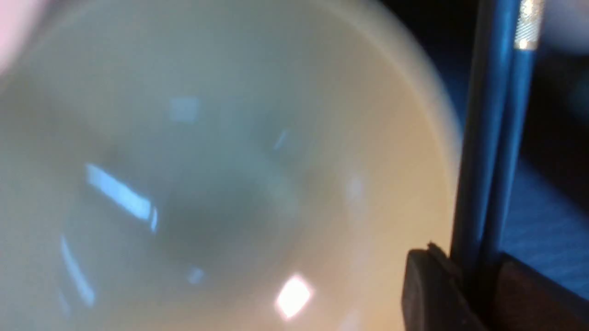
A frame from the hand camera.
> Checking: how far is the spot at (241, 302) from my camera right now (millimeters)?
approximately 262 millimeters
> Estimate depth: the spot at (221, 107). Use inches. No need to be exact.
approximately 9 inches
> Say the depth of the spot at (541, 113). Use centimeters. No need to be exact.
approximately 27 centimeters
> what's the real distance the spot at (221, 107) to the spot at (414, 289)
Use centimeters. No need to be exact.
approximately 16 centimeters
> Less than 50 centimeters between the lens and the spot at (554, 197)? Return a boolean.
true
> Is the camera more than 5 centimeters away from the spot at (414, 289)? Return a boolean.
true
